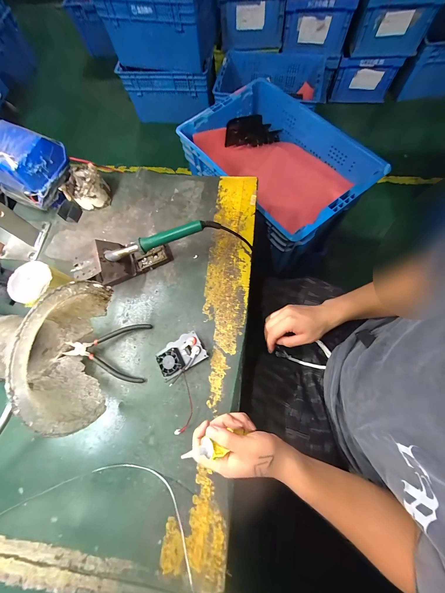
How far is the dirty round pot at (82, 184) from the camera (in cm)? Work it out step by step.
Endpoints: (59, 189), (110, 189)
Physical size ≈ 11.8 cm
Size in the image = 110 − 59 = 51 px
Focal length ≈ 230 px
Distance = focal length × physical size ÷ size in the image = 230 × 11.8 ÷ 51 = 53.2 cm
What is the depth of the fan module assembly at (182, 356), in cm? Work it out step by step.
Endpoints: (159, 367), (202, 342)
Physical size ≈ 9.1 cm
Size in the image = √((202 − 159)² + (367 − 342)²) = 50 px
Distance = focal length × physical size ÷ size in the image = 230 × 9.1 ÷ 50 = 41.9 cm
